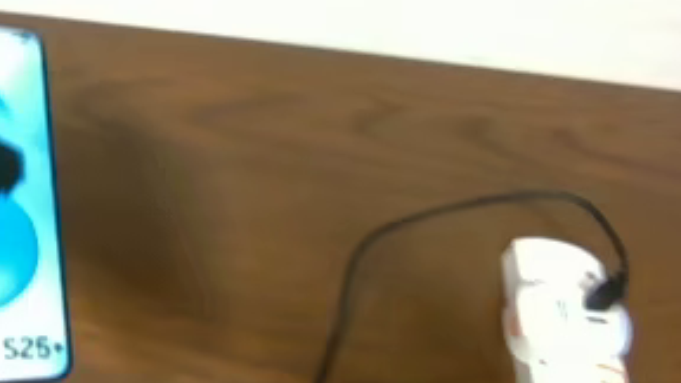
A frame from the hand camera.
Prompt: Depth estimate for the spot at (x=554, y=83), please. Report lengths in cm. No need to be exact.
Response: About 75cm.

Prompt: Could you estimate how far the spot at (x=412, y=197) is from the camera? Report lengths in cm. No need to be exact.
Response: About 64cm.

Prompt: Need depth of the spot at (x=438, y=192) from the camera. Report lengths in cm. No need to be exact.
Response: About 65cm.

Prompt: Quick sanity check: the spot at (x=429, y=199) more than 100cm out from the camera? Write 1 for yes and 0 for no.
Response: 0

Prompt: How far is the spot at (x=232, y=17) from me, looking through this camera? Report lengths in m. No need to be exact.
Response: About 0.69m.

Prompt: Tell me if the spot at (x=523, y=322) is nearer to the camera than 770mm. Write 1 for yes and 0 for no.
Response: 1

